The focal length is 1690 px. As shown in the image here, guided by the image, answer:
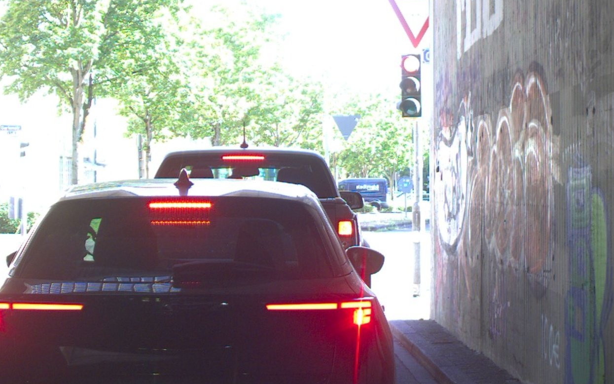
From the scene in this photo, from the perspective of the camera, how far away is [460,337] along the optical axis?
16.0 m

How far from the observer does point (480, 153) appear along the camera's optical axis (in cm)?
1513

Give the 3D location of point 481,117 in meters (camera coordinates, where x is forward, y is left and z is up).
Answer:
(14.91, -1.54, 0.65)

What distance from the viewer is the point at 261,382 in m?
6.37

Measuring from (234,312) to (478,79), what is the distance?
9027mm

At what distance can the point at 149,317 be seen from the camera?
21.0 feet

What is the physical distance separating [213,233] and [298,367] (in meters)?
0.62

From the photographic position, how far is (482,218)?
583 inches

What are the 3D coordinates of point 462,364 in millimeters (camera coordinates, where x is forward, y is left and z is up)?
(13604, -1256, -1386)

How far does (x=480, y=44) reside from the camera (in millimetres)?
14826

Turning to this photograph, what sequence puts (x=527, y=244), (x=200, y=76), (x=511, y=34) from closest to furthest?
(x=527, y=244) < (x=511, y=34) < (x=200, y=76)

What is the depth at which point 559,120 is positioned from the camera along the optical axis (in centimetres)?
1091

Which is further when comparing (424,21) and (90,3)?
(90,3)

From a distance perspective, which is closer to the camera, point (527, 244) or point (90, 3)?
point (527, 244)

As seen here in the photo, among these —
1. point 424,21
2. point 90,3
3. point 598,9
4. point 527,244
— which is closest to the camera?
point 598,9

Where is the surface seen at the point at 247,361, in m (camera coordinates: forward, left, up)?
(6.45, 0.23, -0.64)

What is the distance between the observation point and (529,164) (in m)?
12.2

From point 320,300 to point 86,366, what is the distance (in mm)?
928

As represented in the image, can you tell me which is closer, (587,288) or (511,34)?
(587,288)

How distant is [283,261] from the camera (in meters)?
6.67

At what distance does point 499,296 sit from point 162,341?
761 cm

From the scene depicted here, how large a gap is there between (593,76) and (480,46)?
534 cm

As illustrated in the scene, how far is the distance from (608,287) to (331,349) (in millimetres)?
3305
